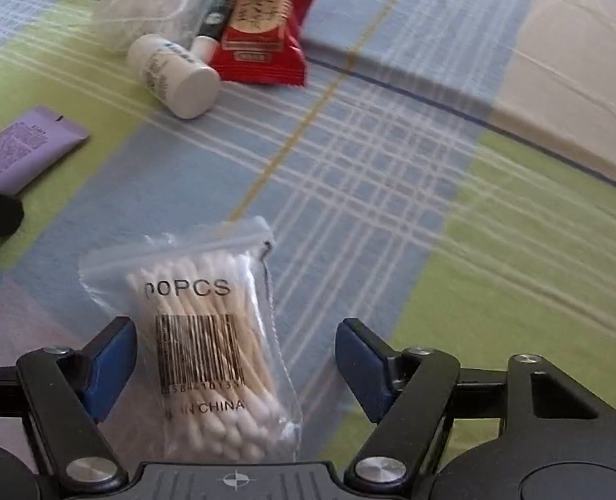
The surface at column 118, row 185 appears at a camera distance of 203 mm.
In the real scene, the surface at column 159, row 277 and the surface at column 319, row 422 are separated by 71 mm, point to point.
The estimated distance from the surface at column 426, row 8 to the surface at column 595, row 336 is 198 mm.
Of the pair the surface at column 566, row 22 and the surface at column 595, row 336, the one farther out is the surface at column 566, row 22.
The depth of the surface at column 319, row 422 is 157 mm.
